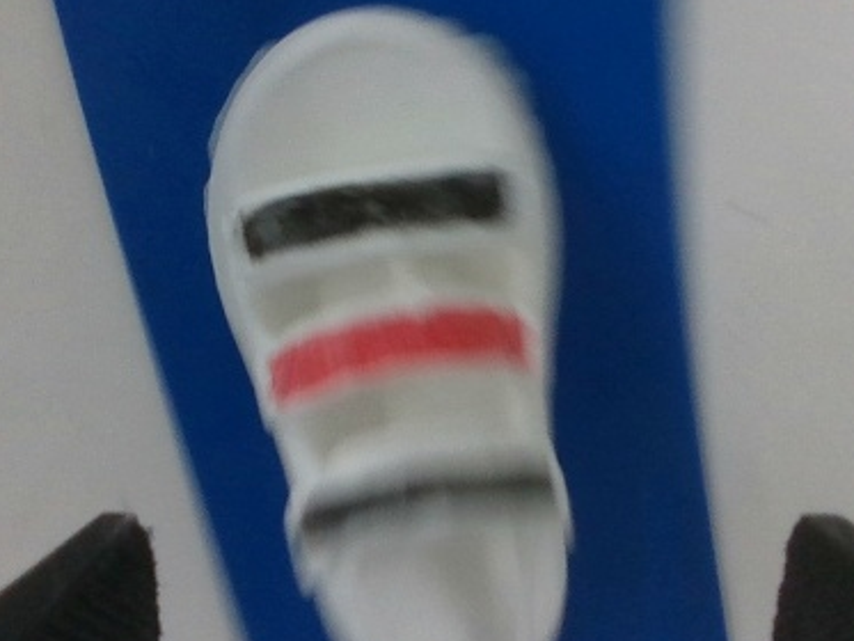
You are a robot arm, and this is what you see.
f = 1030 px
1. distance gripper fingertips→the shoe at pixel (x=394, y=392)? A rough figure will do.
Around 2in
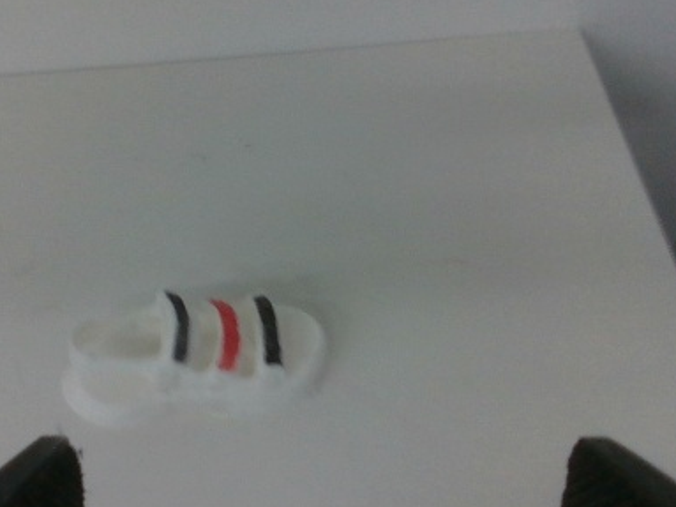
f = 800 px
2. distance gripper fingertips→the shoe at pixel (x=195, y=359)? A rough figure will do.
Around 11in
